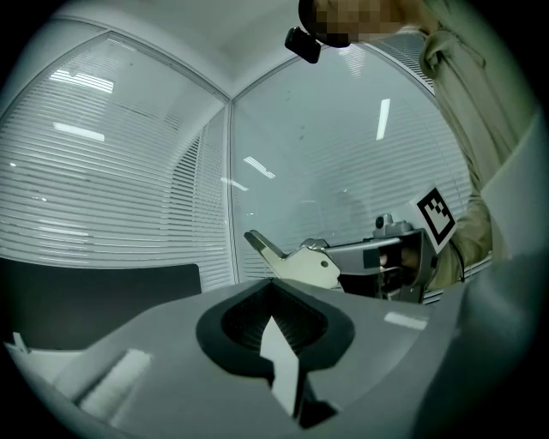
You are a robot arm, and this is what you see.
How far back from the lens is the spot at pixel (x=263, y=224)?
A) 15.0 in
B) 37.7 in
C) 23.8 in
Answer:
C
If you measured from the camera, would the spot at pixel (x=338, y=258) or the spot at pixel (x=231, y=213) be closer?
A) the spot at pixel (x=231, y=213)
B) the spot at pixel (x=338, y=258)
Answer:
B
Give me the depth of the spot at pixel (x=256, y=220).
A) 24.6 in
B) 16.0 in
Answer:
A
